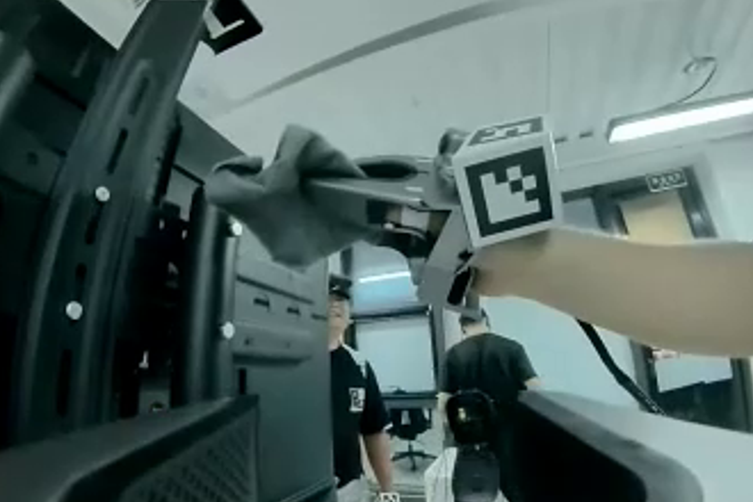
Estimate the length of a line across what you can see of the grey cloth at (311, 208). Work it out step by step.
Actual span ≈ 10.8 cm
Endpoints: (252, 155), (351, 243)
Span in the image = sqrt((351 - 252)^2 + (243 - 155)^2) = 132 px
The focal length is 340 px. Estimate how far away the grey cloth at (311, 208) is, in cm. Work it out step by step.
Depth = focal length * actual span / span in the image = 340 * 10.8 / 132 = 27.8 cm
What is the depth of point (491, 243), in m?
0.227
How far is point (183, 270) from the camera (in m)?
0.279
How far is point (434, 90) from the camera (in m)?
2.179
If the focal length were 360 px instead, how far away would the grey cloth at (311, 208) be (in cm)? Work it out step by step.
Depth = focal length * actual span / span in the image = 360 * 10.8 / 132 = 29.5 cm
